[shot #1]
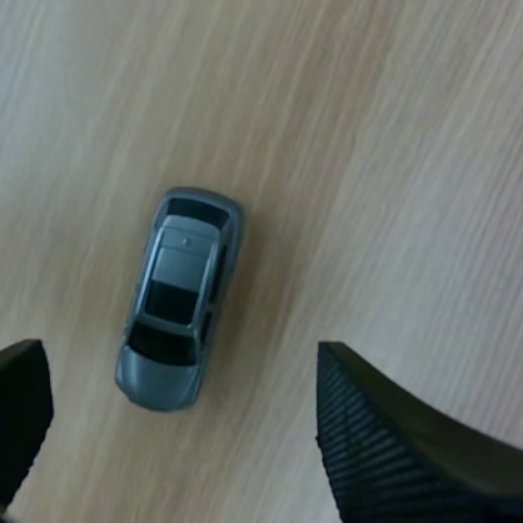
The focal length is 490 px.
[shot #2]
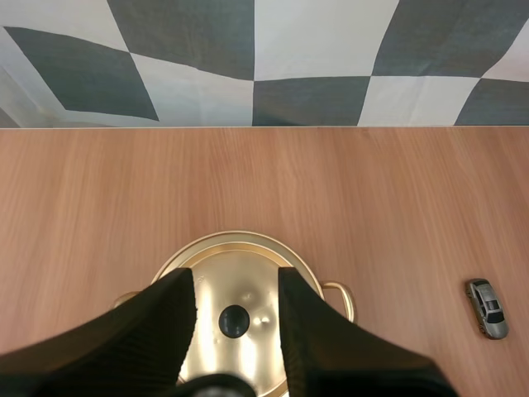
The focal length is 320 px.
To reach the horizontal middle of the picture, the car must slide left.
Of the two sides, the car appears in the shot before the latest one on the left.
